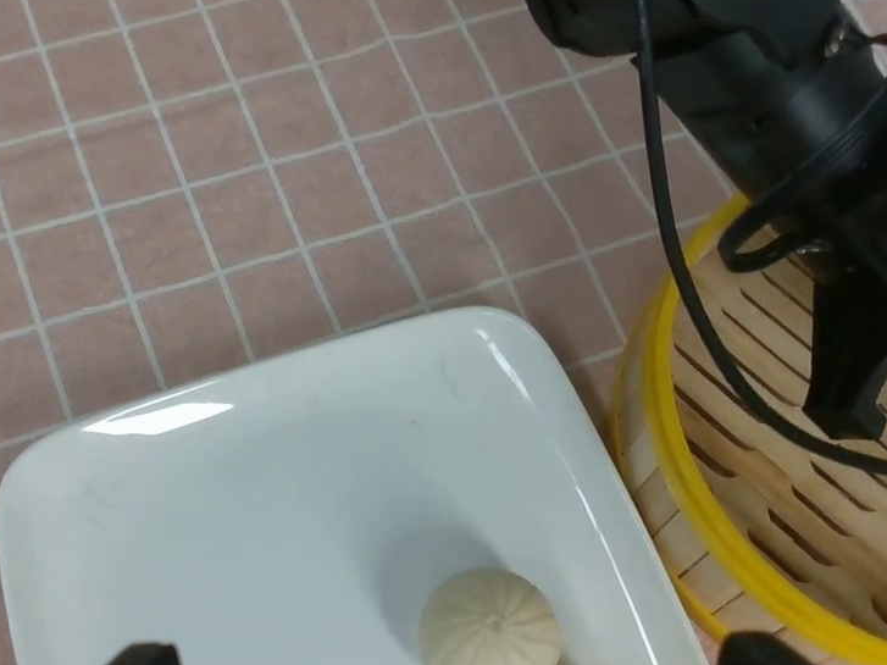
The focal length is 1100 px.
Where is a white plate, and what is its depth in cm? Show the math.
Pixel: (240, 521)
Endpoints: (5, 590), (667, 579)
Apparent span = √((667 - 5)² + (590 - 579)²) = 662 px
Actual span ≈ 25.4 cm
Distance from the camera = focal length · actual span / apparent span = 1100 · 25.4 / 662 = 42.2 cm
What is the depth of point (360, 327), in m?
0.49
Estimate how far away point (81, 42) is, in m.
0.54
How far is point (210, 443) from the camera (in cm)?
45.9
